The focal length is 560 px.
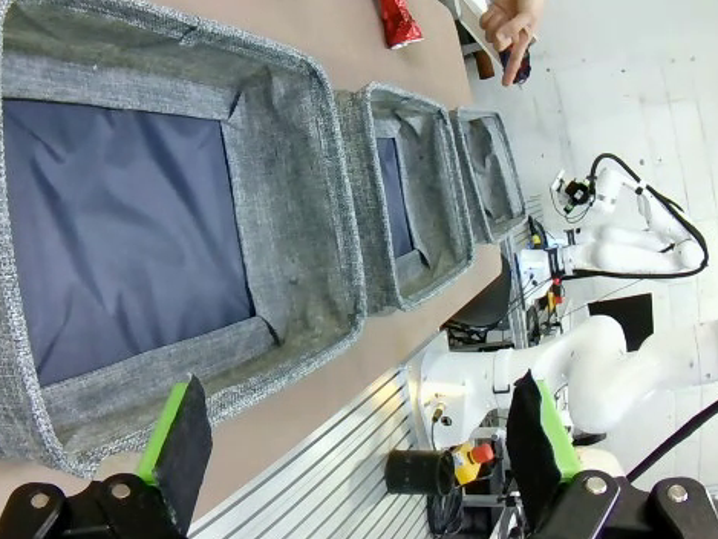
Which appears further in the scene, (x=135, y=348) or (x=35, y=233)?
(x=135, y=348)

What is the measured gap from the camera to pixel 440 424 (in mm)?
1056

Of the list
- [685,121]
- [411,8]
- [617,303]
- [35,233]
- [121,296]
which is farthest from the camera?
[685,121]

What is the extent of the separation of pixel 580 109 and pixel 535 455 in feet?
12.17

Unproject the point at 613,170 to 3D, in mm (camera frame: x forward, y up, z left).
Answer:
(1864, 351, -932)

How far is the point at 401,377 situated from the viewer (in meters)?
1.01

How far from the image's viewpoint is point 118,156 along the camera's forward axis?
328 millimetres

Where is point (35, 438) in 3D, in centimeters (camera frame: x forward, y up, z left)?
(19.1, -7.0, 12.9)

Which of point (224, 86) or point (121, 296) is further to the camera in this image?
point (224, 86)

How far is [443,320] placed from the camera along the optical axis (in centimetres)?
83.2

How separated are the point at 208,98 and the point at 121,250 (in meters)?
0.15

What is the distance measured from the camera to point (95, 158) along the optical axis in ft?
1.02

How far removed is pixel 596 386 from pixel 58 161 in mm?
850

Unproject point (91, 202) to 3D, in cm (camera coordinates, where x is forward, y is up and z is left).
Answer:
(30.7, 3.9, 16.2)

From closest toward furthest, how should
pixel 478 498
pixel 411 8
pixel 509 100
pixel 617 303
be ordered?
pixel 411 8 < pixel 478 498 < pixel 617 303 < pixel 509 100

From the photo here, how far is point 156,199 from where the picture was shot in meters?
0.35

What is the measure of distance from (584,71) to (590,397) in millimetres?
3086

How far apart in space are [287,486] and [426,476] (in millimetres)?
341

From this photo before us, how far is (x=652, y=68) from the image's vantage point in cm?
309.0

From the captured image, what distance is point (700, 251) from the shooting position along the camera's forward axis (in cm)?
190.2

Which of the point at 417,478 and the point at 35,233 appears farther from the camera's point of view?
the point at 417,478

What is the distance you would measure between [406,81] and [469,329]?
1043 mm

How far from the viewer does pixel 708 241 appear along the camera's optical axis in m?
3.08
